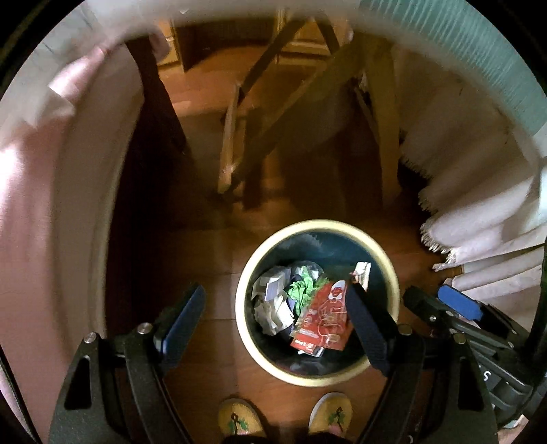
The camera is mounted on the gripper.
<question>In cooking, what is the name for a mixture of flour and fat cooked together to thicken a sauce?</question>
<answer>A roux</answer>
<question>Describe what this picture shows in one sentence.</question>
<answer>A round white bin holding crumpled wrappers and other rubbish stands on a dark wooden floor near crossed wooden legs, with pale fabric hanging to the right.</answer>
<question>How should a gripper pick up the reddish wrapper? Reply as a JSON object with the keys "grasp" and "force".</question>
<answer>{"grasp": "pinch a raised edge from above", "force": "light"}</answer>
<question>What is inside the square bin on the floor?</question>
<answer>The bin is round; it holds crumpled rubbish.</answer>
<question>How far back from the lens is the spot at 222,181, in meters? Tell me briefly.</question>
<answer>0.417 m.</answer>
<question>How far back from the lens is the red snack wrapper located at 321,321, in meters? Tell me briefly.</question>
<answer>0.312 m, roughly.</answer>
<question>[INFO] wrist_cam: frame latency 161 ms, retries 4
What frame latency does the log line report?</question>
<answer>161 ms</answer>
<question>Camera-to-spot at 314,174 range, in meters? Answer in a sentence.</question>
<answer>It's roughly 0.606 m from the lens.</answer>
